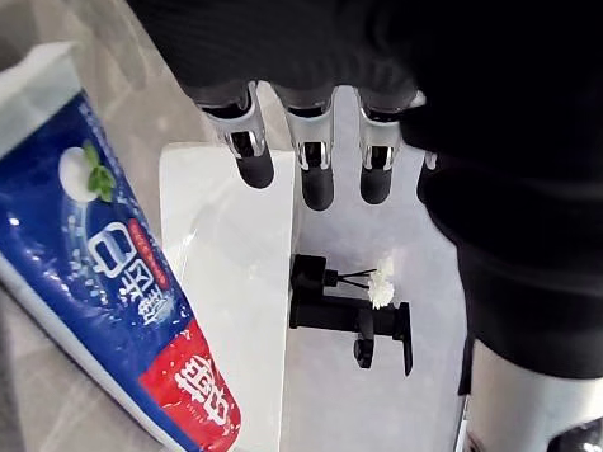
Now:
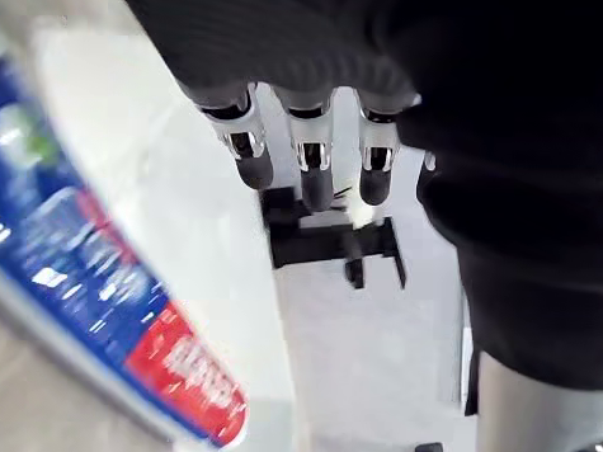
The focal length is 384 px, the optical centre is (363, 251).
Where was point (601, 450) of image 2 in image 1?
on the gripper
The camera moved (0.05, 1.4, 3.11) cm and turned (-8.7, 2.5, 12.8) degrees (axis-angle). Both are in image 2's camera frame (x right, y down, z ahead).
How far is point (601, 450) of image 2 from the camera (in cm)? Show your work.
In image 1: it moves with the camera, so can't triangulate
Depth ≈ 7.4 cm
